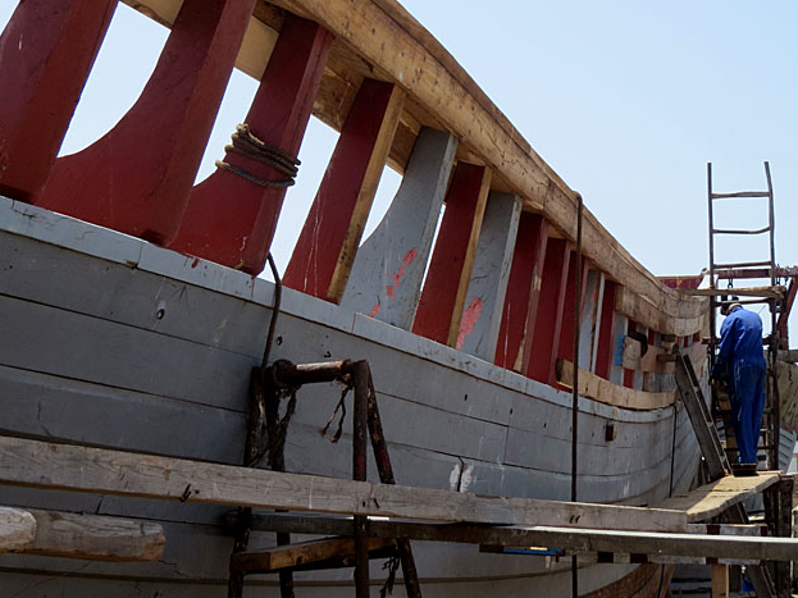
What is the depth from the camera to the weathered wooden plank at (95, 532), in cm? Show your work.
Edges: (34, 531), (165, 546)
Real size across the view ≈ 30.0 cm
Size in pixels = sqrt((165 - 34)^2 + (546 - 531)^2) = 132 px
Focal length ≈ 980 px
Distance = focal length * real size / size in pixels = 980 * 30.0 / 132 = 222.7 cm
